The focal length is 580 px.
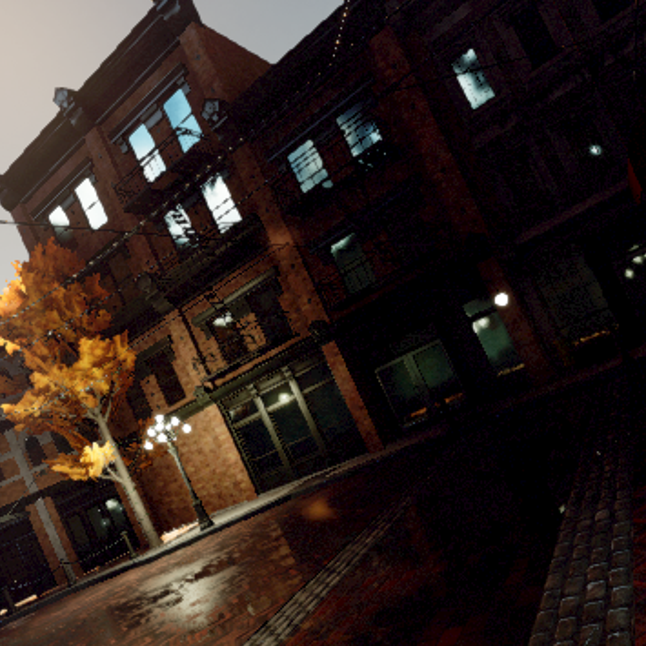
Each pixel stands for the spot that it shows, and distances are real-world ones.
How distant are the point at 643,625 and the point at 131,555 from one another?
1650 cm

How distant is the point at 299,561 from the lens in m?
8.08

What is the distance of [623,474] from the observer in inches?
232

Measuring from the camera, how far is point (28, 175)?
22.7 metres

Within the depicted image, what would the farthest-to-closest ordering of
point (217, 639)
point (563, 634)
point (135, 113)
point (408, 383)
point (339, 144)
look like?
point (135, 113), point (408, 383), point (339, 144), point (217, 639), point (563, 634)

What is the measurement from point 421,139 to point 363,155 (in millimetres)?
1617

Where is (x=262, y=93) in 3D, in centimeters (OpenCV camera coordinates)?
(-177, -643, 1758)

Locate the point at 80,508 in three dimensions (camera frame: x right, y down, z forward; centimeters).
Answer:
(-899, 690, 2052)

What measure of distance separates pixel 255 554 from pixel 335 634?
221 inches

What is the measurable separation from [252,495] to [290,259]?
25.9 feet

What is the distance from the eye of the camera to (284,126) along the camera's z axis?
1783cm

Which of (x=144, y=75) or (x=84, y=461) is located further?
(x=144, y=75)

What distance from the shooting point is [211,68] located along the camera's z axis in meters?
18.5

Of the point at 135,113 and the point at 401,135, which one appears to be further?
the point at 135,113

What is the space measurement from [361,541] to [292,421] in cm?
1076

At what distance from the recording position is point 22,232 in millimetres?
23087

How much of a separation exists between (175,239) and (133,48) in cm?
596

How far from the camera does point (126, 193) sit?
19.0 meters

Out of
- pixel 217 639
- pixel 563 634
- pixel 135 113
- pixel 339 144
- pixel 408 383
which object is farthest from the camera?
pixel 135 113

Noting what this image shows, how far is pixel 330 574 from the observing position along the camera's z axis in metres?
6.80

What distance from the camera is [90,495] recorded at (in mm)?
20746

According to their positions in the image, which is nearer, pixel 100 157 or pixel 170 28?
pixel 170 28

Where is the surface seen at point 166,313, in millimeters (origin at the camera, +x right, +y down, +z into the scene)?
(-5439, -222, 20078)
